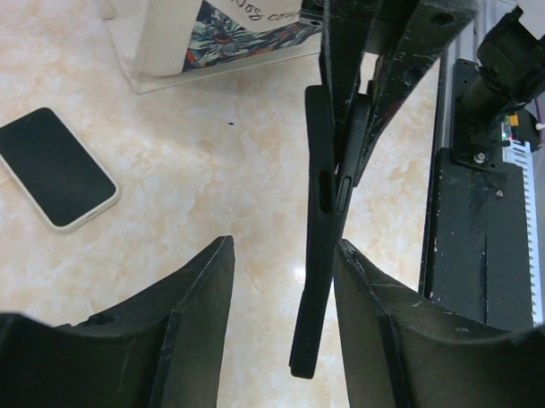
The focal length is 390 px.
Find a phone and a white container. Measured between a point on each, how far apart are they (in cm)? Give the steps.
Phone: pixel (66, 182), depth: about 40.0 cm
White container: pixel (193, 30), depth: about 40.8 cm
Difference across the image: about 20.8 cm
Depth difference = 40.8 - 40.0 = 0.8 cm
Straight-line distance = sqrt(difference across the image^2 + depth difference^2) = sqrt(20.8^2 + 0.8^2) = 20.8 cm
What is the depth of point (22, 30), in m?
0.50
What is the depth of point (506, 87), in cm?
45.0
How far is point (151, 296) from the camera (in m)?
0.09
